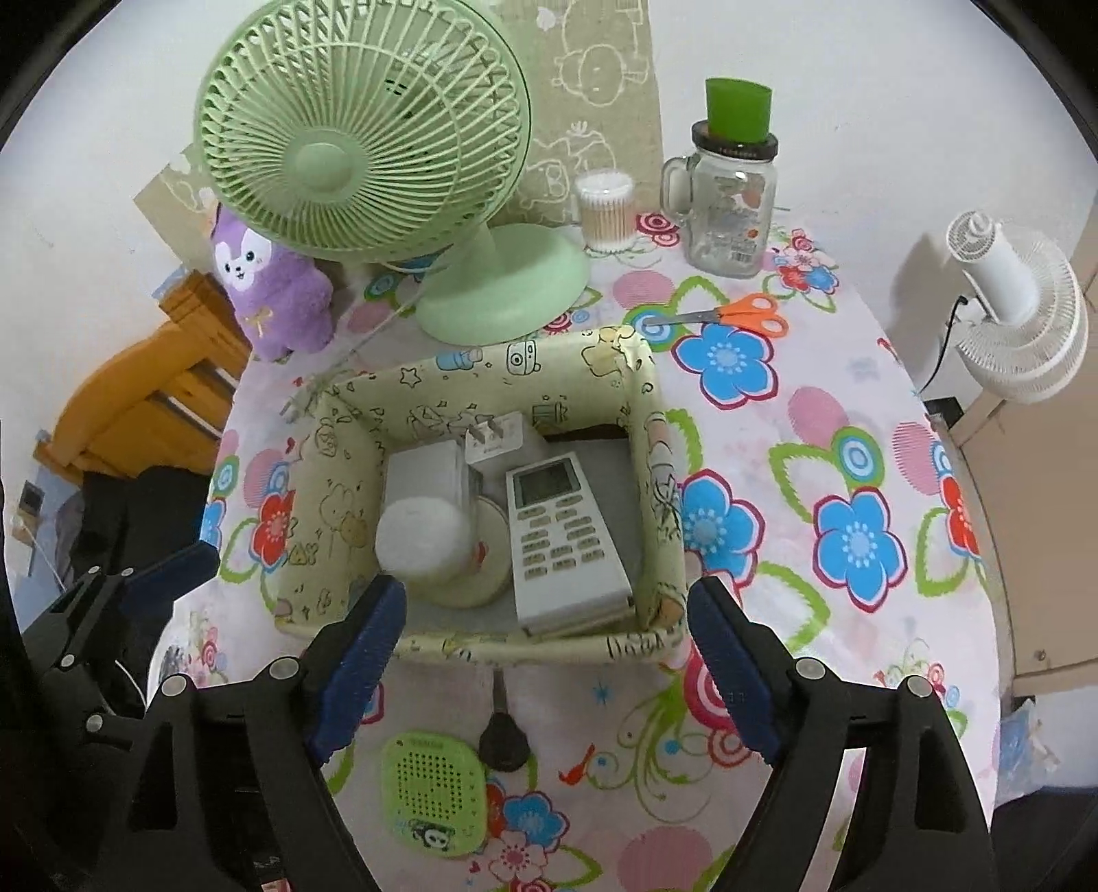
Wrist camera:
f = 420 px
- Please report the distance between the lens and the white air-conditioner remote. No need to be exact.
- 6 inches.
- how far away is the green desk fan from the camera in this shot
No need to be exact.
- 6 inches.
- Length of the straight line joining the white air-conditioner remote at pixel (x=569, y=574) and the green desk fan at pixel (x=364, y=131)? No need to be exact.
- 9 inches.
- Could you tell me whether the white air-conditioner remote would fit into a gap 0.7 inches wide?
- No.
